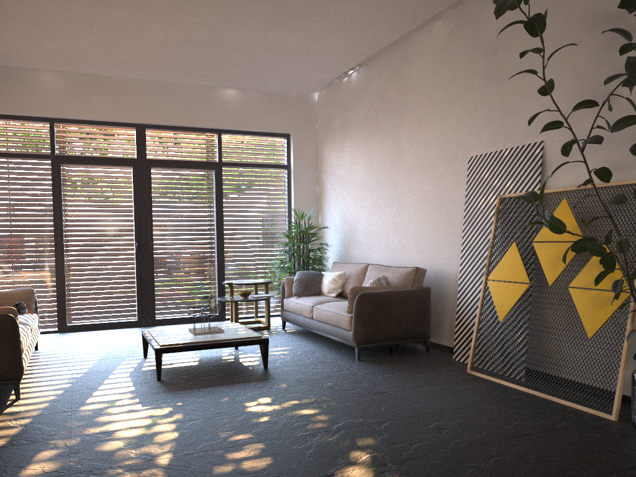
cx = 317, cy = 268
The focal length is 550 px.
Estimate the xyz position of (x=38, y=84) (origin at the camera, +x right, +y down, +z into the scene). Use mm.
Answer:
(-3663, -2414, 7216)

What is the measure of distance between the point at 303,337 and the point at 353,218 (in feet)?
6.41

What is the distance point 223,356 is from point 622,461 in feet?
12.8

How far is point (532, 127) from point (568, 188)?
0.72m

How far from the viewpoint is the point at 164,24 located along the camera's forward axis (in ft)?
18.3

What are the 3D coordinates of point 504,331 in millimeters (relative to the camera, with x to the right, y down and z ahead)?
(1575, 530, 4657)

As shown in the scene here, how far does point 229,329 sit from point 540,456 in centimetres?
342

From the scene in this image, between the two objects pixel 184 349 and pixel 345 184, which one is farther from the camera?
pixel 345 184

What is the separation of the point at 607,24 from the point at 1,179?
7085mm

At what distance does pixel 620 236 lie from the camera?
11.2 feet

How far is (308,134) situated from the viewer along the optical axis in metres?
8.77

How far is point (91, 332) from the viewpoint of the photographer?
7.51 metres

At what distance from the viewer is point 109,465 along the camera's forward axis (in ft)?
9.87

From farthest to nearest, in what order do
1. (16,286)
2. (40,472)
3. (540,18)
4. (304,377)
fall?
(16,286) > (304,377) > (540,18) > (40,472)

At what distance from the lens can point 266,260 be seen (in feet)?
28.7

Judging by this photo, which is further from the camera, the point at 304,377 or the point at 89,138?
the point at 89,138

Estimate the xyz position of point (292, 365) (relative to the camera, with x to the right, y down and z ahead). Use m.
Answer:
(-0.25, 0.94, 5.35)

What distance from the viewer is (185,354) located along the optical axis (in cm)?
596

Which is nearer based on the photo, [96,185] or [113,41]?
[113,41]

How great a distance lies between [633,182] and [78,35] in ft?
18.0

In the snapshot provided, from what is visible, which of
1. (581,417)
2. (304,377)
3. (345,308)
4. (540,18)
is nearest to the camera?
(540,18)

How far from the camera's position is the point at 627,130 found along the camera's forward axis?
3907mm

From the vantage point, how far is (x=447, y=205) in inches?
230
